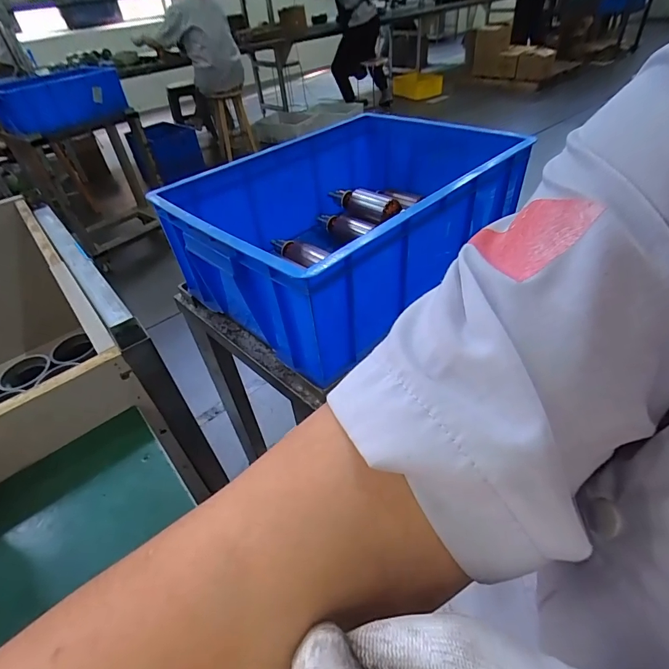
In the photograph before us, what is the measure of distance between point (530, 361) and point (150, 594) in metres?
0.122

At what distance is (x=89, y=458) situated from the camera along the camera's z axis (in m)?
0.380

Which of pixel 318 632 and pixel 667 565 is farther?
pixel 667 565

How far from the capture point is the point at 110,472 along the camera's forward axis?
1.208ft

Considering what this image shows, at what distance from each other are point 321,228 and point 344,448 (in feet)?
2.294

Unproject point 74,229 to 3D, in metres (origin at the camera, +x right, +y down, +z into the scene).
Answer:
(-1.300, -0.525, 1.986)

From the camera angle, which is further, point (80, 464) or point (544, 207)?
point (80, 464)

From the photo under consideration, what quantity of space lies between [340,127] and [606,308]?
75.5 cm

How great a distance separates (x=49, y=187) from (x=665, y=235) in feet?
7.218

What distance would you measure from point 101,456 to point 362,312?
0.311 metres

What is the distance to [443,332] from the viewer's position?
0.134m

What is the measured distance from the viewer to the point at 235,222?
2.259 ft

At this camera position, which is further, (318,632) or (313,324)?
(313,324)

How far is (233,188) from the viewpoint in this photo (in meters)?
0.655

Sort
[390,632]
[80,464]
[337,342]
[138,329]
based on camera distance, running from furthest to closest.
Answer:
[337,342]
[138,329]
[80,464]
[390,632]

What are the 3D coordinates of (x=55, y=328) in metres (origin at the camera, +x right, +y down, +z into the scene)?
(-0.622, -0.013, 0.887)

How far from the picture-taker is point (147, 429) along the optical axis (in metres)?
0.402

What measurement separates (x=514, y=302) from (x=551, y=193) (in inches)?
2.21

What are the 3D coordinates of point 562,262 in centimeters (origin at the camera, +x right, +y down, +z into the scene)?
(7.6, -2.4, 13.2)

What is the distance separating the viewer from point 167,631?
0.092 m

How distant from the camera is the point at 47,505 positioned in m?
0.349

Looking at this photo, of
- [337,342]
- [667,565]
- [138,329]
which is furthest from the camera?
[337,342]

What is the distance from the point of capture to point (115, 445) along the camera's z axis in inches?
15.21
